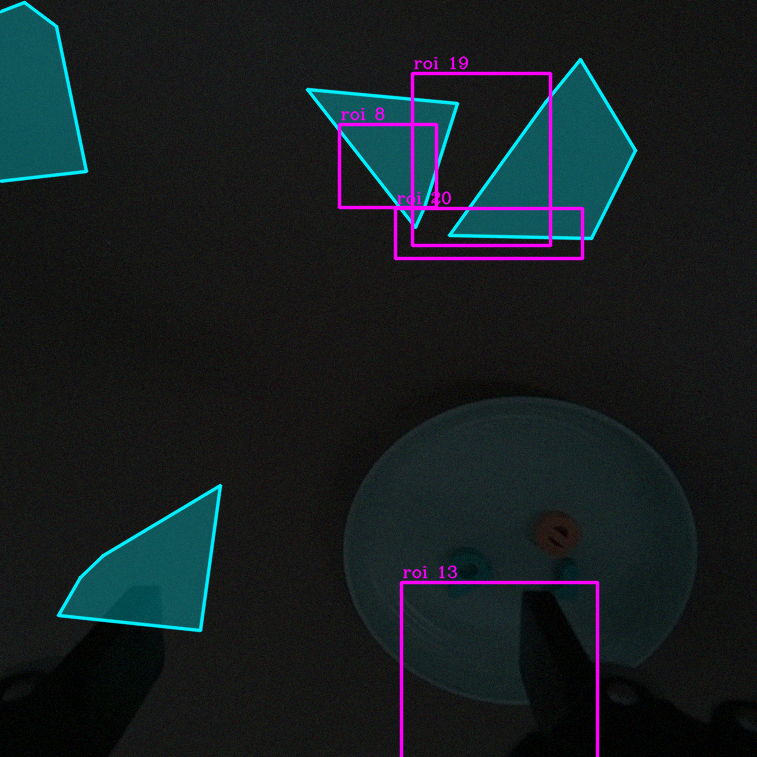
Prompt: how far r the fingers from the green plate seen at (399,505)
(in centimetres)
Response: Looks like 20.2 cm.

